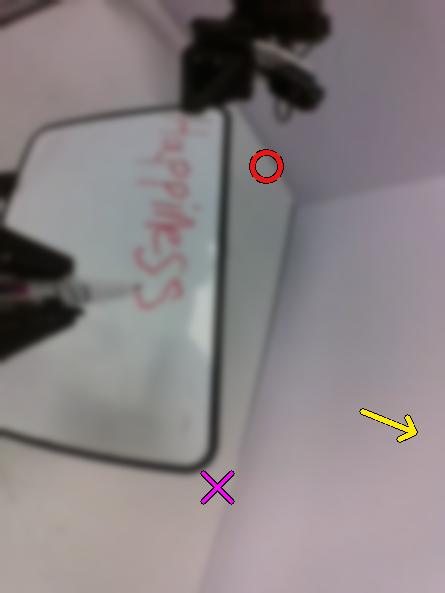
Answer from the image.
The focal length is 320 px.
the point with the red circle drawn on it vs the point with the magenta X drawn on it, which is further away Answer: point with the red circle drawn on it
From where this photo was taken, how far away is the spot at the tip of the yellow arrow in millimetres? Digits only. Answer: 422
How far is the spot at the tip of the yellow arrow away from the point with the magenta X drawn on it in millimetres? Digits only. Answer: 343
